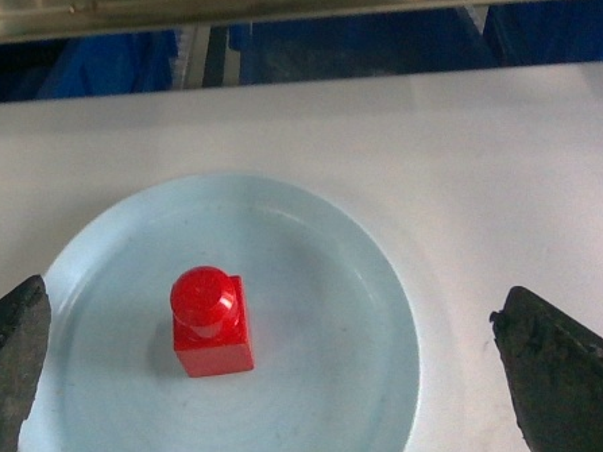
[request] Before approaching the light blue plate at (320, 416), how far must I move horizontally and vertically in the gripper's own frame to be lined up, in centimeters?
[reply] Right: 3.3 cm; down: 14.5 cm
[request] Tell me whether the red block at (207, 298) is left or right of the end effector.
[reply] Left
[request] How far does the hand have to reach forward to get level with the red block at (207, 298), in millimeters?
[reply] Roughly 90 mm
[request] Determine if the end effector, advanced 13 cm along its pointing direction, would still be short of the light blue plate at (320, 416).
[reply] Nope
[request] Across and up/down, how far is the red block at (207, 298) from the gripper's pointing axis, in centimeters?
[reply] Left: 1.7 cm; down: 8.7 cm
